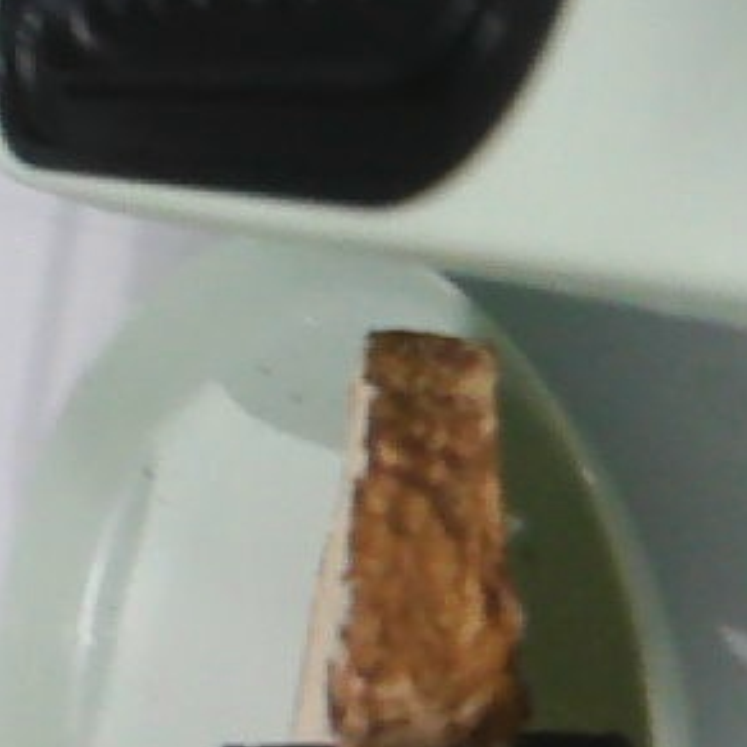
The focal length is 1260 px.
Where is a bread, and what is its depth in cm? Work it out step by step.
Location: (431, 707)
Edges: (336, 734), (515, 734)
Apparent span = 515 - 336 = 179 px
Real span ≈ 1.2 cm
Depth = focal length * real span / apparent span = 1260 * 1.2 / 179 = 8.4 cm
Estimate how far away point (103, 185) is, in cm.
19.0
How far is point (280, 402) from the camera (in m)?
0.24
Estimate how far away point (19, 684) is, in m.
0.28
